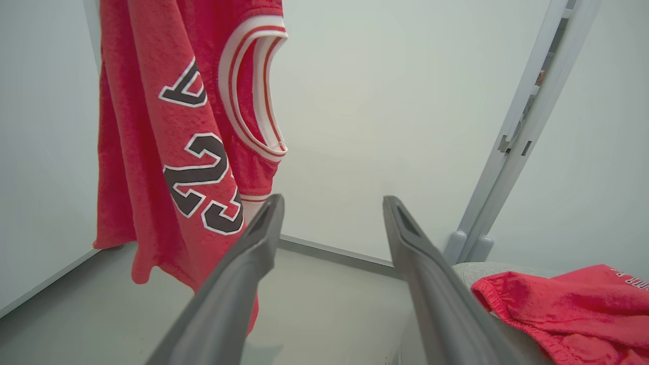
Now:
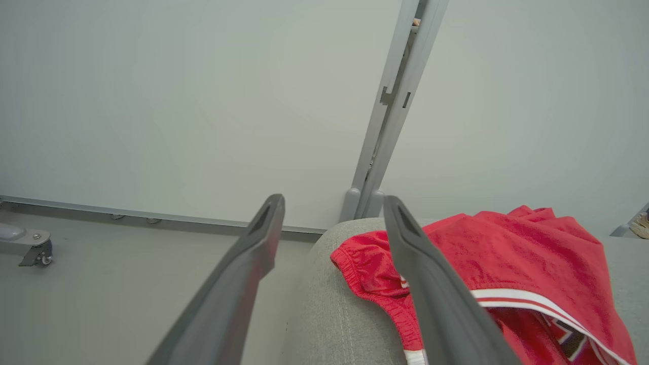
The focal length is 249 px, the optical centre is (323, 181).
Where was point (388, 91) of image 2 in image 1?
[507, 139]
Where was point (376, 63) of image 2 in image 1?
[497, 113]
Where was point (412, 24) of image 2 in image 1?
[539, 75]
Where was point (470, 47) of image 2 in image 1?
[601, 100]
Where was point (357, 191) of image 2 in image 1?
[463, 235]
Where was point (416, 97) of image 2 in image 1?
[537, 146]
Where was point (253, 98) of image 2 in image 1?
[374, 141]
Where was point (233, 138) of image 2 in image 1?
[351, 174]
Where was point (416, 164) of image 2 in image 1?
[533, 213]
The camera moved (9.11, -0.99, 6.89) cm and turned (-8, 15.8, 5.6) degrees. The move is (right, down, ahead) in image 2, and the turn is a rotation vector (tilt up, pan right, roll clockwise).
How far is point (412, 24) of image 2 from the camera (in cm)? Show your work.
In image 1: (539, 75)
Lens distortion: too large to triangulate
Estimated depth ≈ 47.9 cm
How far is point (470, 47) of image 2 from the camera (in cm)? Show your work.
In image 1: (601, 100)
Lens distortion: too large to triangulate
Estimated depth ≈ 48.8 cm
